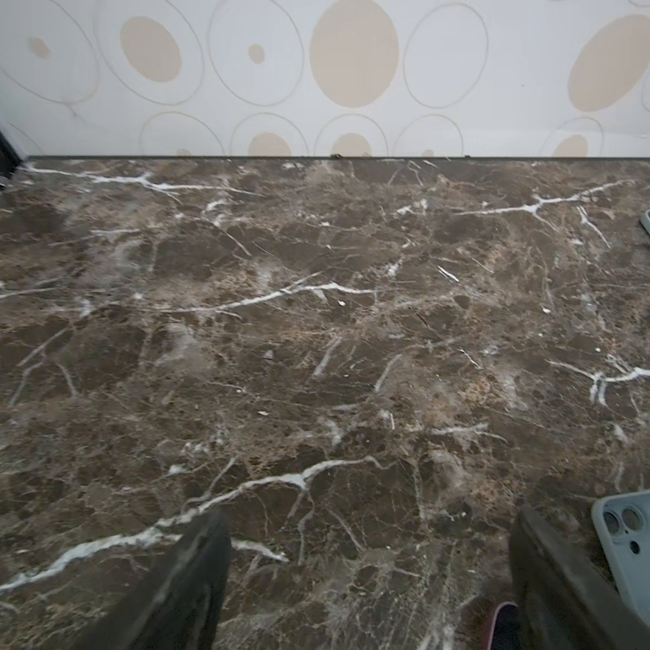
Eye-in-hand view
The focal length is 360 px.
What is the current distance between the fingertips and the dark slab? Answer in mm. Roughly is fine. -> 233 mm
